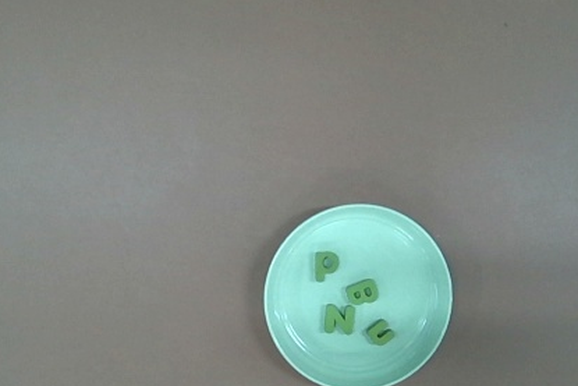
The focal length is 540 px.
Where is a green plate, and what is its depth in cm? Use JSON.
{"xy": [327, 335], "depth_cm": 59.4}
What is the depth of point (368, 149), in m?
0.59
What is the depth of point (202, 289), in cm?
58.9
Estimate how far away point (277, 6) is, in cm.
57.7
